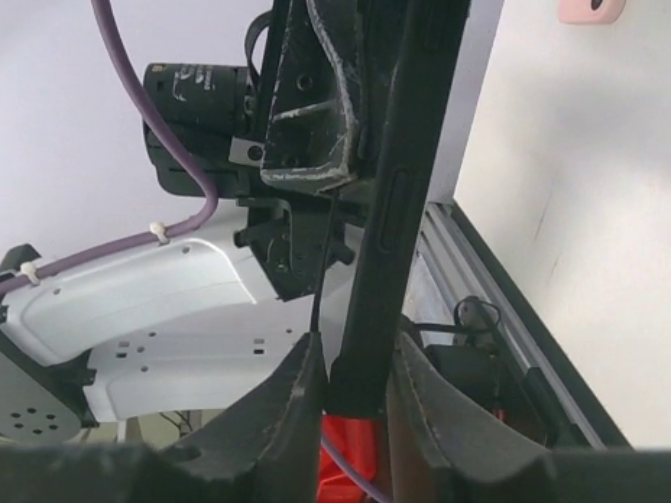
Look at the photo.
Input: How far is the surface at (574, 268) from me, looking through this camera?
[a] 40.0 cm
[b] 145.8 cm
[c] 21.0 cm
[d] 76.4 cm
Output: a
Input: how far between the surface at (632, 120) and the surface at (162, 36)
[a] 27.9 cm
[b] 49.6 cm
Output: b
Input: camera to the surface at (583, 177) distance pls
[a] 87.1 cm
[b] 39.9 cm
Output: b
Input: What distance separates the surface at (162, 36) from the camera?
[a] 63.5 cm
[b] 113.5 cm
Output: a
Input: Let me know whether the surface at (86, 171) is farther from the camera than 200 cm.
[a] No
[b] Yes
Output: a
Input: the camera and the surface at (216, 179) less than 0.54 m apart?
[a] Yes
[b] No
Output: a
